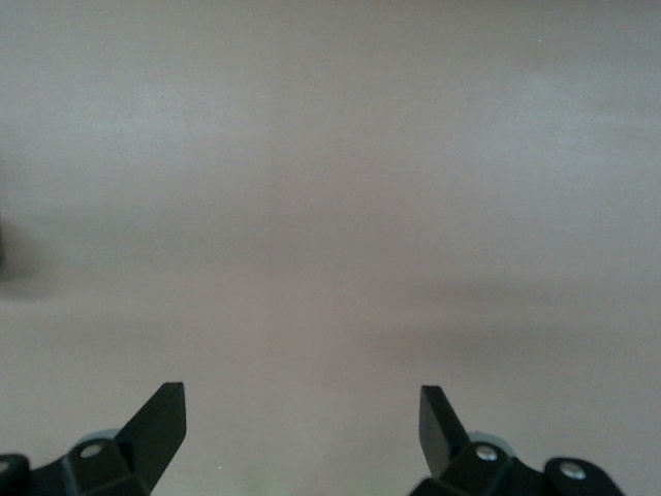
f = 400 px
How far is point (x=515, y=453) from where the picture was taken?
Around 63.1 centimeters
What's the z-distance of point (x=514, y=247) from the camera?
Around 57.7 centimeters
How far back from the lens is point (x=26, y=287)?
Around 57.2 centimeters
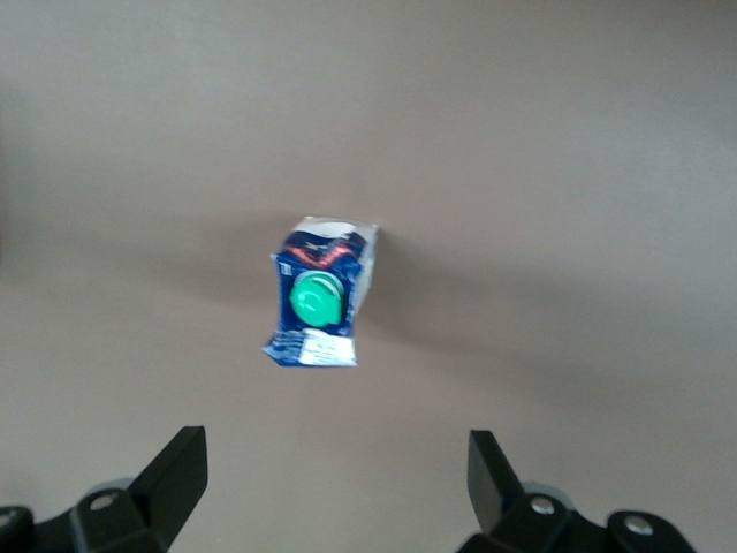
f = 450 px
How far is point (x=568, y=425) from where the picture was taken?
Around 51.6 centimeters
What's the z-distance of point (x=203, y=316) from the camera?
Around 50.2 centimeters
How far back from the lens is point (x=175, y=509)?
Around 12.7 centimeters
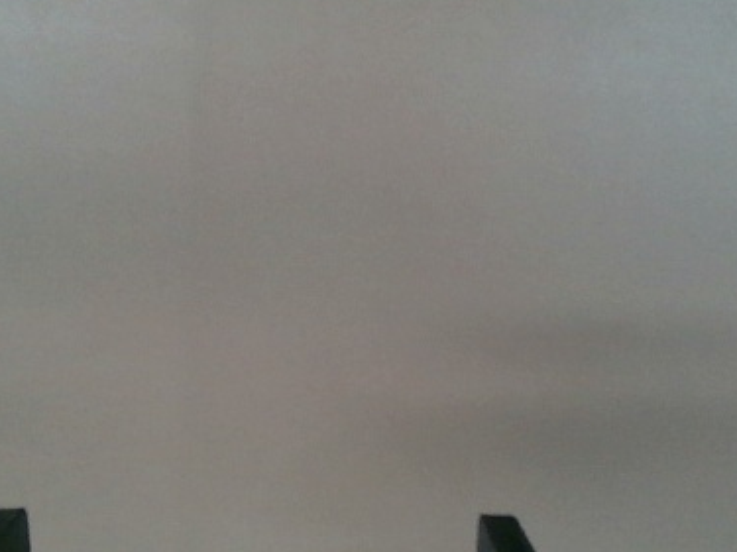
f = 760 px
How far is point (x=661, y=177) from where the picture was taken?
Around 58.4 centimeters
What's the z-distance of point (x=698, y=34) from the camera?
Around 56.6 centimeters
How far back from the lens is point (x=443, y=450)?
Around 61.0 centimeters
